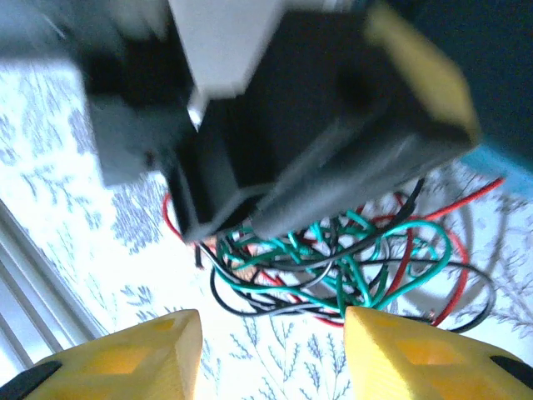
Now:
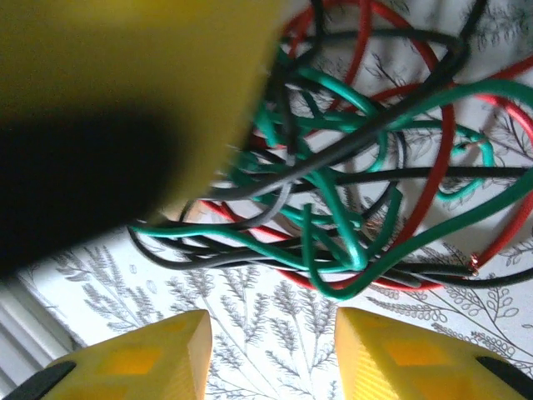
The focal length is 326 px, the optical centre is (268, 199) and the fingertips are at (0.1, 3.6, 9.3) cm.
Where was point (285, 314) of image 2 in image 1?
[314, 358]
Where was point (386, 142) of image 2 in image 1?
[380, 244]
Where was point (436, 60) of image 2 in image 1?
[403, 203]
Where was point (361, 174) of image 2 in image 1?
[366, 261]
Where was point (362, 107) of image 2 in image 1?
[365, 225]
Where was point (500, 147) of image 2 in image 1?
[441, 250]
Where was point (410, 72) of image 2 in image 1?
[390, 208]
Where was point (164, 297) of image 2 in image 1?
[224, 345]
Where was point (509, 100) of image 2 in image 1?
[444, 226]
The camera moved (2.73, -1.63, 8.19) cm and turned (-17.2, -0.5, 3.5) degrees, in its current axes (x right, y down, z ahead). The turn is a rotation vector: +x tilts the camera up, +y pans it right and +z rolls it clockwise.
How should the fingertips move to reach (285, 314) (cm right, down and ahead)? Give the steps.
In image 1: (314, 358)
Lens distortion: small
Without the rotation = (314, 358) rotated by (17.2, 0.5, -3.5) degrees = (319, 247)
Disparity in y = 247 − 314 = -67 px
Pixels from centre = 247 − 199 = 48 px
Depth = (focal length × move down − pixels from centre × move ahead) / disparity = (326 × (-1.63) − 48 × 8.19) / (-67) = (-531.38 − 393.12) / (-67) = -924.5 / (-67) = 13.8 cm
Right of the camera = (x − centre x) × depth / focal length = (285 − 268) × 13.8 / 326 = 0.7 cm
Down from the camera = (y − centre y) × depth / focal length = (314 − 199) × 13.8 / 326 = 4.9 cm
Offset = (right, down, depth) − fingertips = (0.7, 4.9, 13.8) − (0.1, 3.6, 9.3) = (0.6, 1.3, 4.5) cm
Is that point where the fingertips would close? no
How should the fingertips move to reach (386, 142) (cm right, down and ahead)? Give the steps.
In image 1: (380, 244)
Lens distortion: small
Without the rotation = (380, 244) rotated by (17.2, 0.5, -3.5) degrees = (384, 138)
Disparity in y = 138 − 142 = -4 px, too small to triangulate
Estimated depth ≈ 11.0 cm
Right of the camera = (x − centre x) × depth / focal length = (386 − 268) × 11.0 / 326 = 4.0 cm
Down from the camera = (y − centre y) × depth / focal length = (142 − 199) × 11.0 / 326 = -1.9 cm
Offset = (right, down, depth) − fingertips = (4.0, -1.9, 11.0) − (0.1, 3.6, 9.3) = (3.9, -5.5, 1.7) cm
Is that point where the fingertips would close? no
